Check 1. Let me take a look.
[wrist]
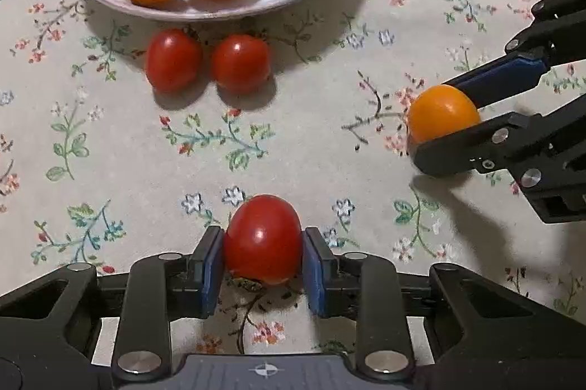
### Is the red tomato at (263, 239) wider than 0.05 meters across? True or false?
false

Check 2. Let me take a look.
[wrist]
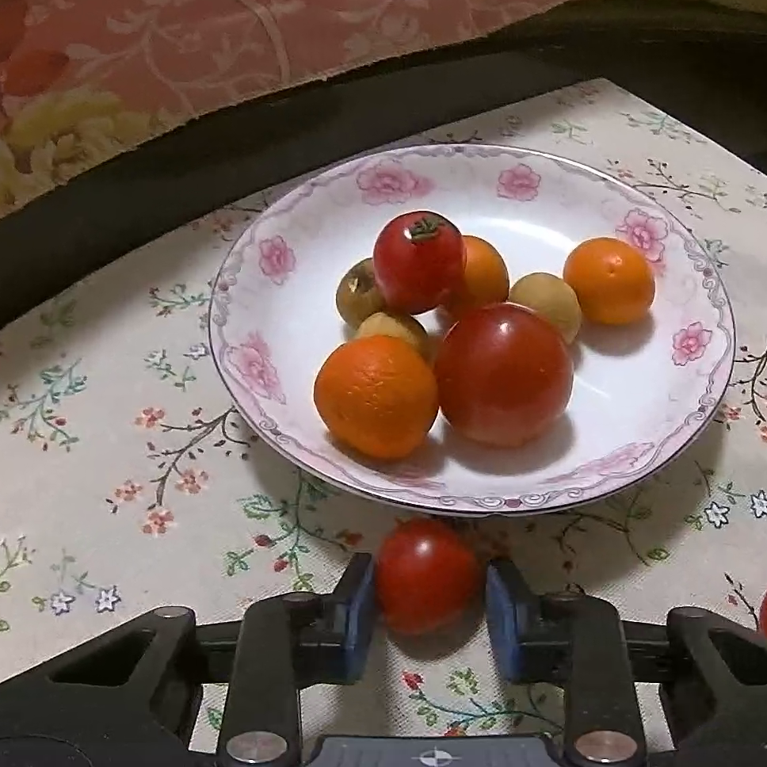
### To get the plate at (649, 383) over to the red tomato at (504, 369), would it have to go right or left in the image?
left

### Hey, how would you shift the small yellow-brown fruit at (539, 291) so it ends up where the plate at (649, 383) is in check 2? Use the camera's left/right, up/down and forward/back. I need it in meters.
right 0.038 meters, down 0.030 meters and forward 0.000 meters

